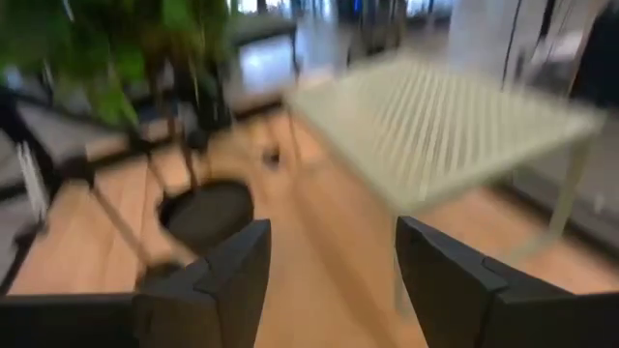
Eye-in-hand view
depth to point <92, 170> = 27.7 inches
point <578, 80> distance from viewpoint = 76.6 inches
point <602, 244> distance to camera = 13.7 inches
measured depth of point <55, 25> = 7.6 inches
